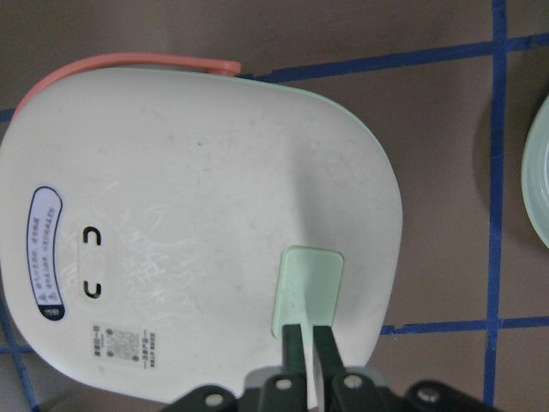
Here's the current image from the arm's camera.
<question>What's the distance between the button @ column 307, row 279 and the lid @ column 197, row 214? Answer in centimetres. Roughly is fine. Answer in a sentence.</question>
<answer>I get 5 cm.</answer>
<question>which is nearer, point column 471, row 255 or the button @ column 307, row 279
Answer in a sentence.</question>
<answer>The button @ column 307, row 279 is the nearer one.</answer>
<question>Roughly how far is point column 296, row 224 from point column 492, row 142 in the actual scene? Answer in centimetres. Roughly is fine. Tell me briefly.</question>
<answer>Roughly 23 cm.</answer>
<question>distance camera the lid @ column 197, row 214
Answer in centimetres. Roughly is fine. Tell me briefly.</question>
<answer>16 cm from the camera.</answer>
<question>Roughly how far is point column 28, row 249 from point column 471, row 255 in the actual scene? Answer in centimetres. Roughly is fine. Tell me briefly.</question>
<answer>33 cm or so.</answer>
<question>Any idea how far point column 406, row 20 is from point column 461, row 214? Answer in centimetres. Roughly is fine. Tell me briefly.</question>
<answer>About 16 cm, straight-line.</answer>
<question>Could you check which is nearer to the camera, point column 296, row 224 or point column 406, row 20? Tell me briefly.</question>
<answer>Going with point column 296, row 224.</answer>
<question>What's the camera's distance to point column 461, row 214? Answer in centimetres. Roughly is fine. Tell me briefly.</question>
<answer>33 cm from the camera.</answer>
